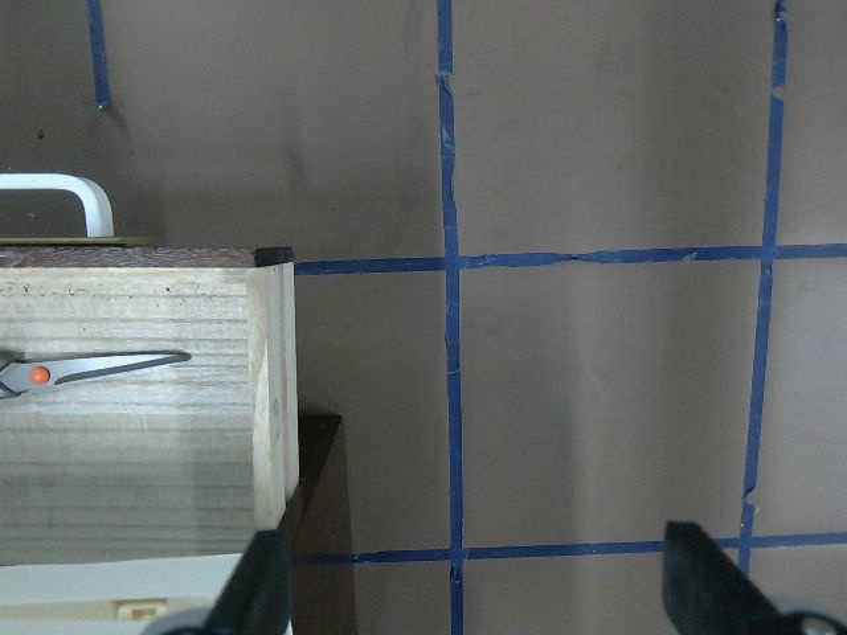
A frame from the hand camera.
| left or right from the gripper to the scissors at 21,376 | left |
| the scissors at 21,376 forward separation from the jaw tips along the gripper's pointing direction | 18.4 centimetres |
